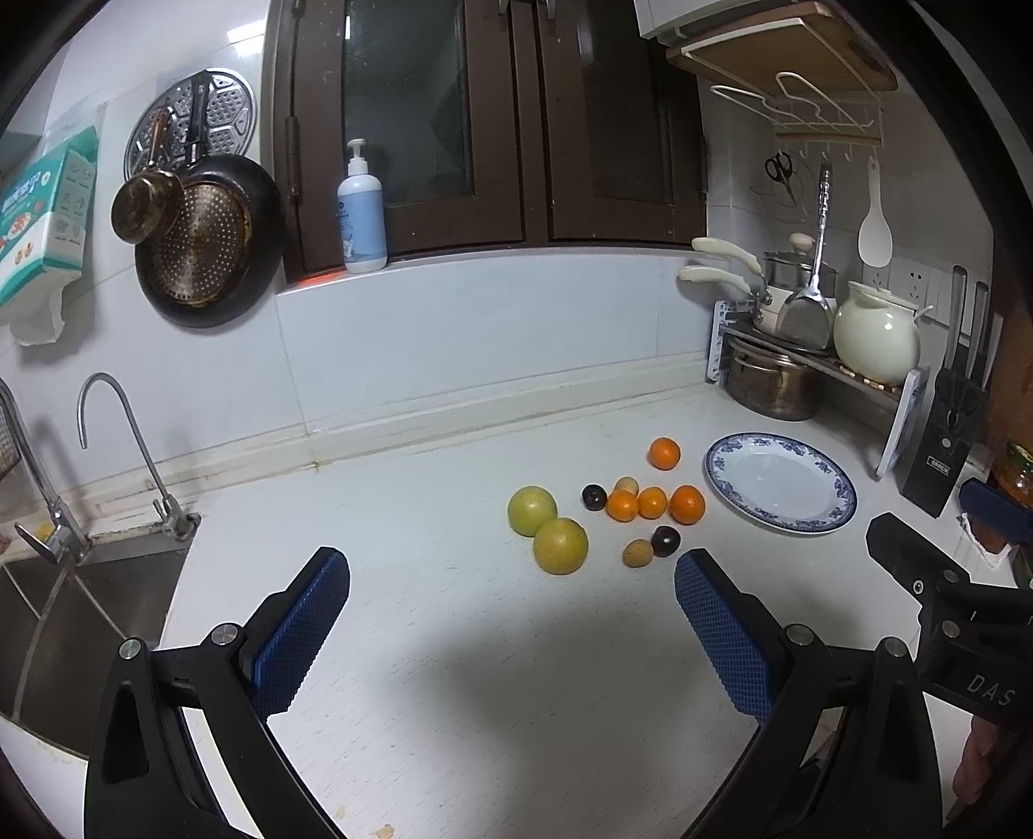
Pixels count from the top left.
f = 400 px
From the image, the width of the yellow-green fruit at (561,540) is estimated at 4.7 cm.
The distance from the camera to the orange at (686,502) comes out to 36.6 cm.
